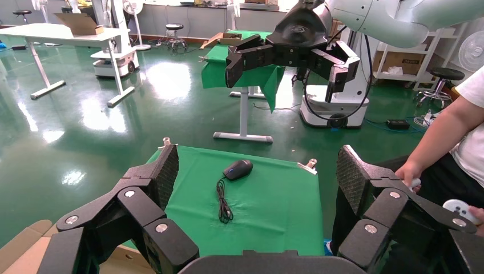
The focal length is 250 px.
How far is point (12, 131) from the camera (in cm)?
219.1
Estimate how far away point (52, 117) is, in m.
2.415
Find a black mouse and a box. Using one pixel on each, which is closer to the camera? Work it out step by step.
Black mouse: at (239, 169), depth ~ 81.7 cm
Box: at (406, 60), depth ~ 327.6 cm
Comparison: 81.7 < 327.6
Closer to the camera: black mouse
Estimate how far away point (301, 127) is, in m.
2.473
